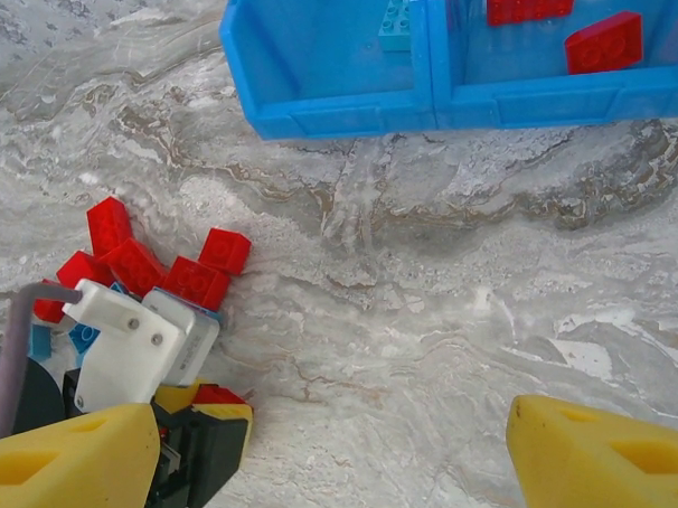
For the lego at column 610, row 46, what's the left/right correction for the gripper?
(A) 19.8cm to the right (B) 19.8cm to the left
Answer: (A) 19.8cm to the right
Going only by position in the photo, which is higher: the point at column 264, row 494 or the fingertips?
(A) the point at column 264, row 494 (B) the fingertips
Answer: (B) the fingertips
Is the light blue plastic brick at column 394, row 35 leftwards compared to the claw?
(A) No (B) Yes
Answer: (A) No
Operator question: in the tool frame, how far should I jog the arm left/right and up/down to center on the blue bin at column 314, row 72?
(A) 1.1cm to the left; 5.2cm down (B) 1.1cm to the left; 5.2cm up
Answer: (B) 1.1cm to the left; 5.2cm up
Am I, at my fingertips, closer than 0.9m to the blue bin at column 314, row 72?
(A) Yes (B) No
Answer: (A) Yes
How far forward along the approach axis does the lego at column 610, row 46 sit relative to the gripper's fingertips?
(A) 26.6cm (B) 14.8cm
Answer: (A) 26.6cm
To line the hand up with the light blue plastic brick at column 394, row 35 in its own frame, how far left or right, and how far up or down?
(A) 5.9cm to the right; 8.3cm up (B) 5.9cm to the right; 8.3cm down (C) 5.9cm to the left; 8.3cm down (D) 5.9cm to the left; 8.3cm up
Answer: (A) 5.9cm to the right; 8.3cm up
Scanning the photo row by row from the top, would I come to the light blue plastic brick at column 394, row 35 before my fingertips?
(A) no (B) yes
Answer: (B) yes
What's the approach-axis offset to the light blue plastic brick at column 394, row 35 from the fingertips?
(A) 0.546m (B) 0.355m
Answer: (B) 0.355m
